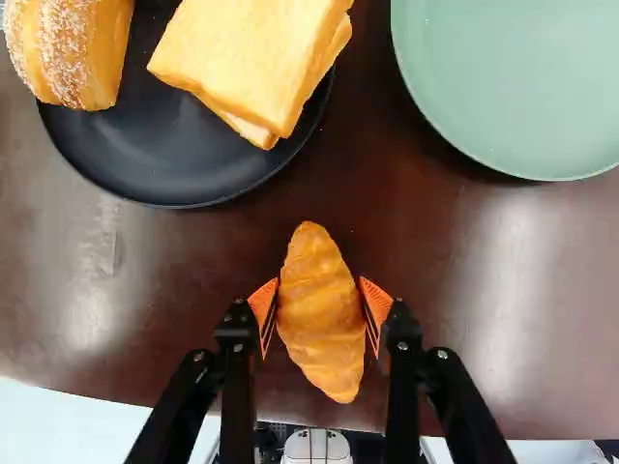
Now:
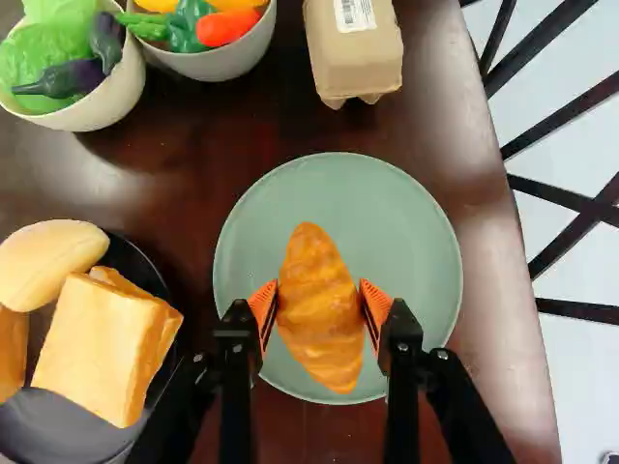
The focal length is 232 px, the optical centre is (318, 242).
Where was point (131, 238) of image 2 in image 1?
out of view
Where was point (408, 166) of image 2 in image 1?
out of view
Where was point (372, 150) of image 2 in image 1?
out of view
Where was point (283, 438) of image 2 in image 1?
[435, 216]
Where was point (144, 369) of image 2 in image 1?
[314, 63]
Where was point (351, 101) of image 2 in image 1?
out of view
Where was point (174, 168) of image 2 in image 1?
out of view
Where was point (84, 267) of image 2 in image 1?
out of view
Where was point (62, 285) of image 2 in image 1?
out of view
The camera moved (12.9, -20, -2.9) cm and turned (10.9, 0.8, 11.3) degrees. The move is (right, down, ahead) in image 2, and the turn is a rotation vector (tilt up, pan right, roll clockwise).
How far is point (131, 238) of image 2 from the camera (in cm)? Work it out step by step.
Match in image 1: out of view, so can't triangulate
Estimated depth ≈ 26.5 cm
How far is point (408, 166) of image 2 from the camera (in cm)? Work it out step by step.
Match in image 1: out of view, so can't triangulate
Estimated depth ≈ 27.1 cm
